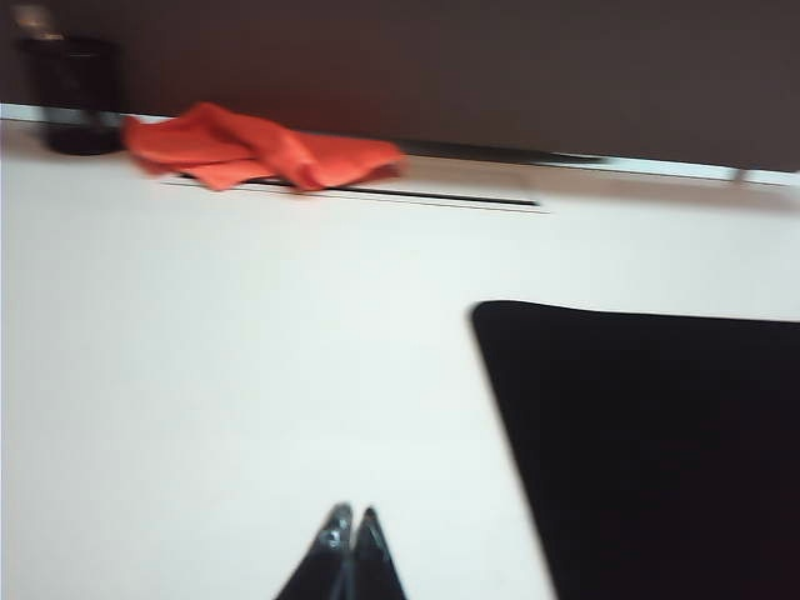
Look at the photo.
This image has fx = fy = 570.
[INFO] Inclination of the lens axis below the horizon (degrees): 32 deg
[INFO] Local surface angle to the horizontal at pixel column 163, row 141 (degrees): 6 deg
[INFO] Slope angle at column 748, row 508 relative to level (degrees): 0 deg
